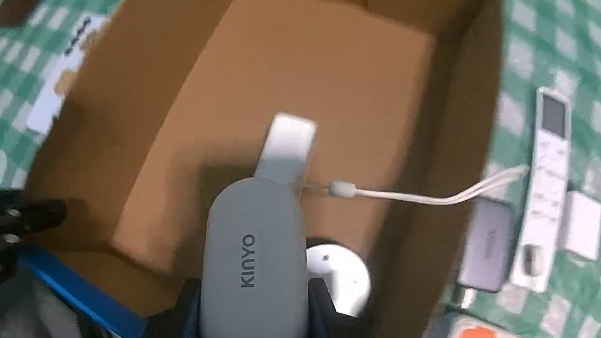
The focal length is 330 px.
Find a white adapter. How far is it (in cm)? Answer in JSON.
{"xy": [254, 322], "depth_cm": 9.8}
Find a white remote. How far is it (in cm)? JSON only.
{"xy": [525, 270], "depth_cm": 19.6}
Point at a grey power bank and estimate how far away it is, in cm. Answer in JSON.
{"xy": [487, 254], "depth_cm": 18.6}
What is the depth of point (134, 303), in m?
0.187
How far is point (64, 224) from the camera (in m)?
0.209
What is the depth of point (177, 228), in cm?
26.3
